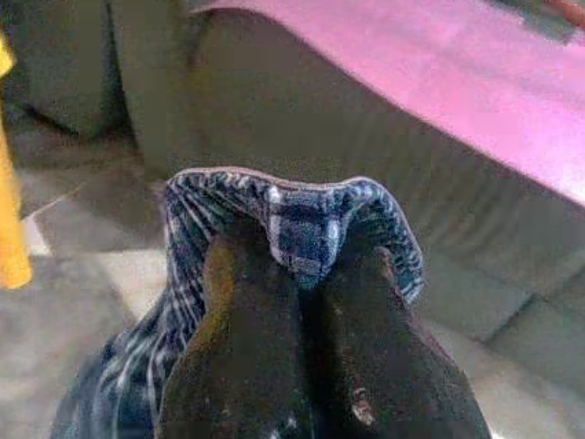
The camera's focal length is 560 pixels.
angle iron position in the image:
No angle iron visible.
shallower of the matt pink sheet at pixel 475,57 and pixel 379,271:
pixel 379,271
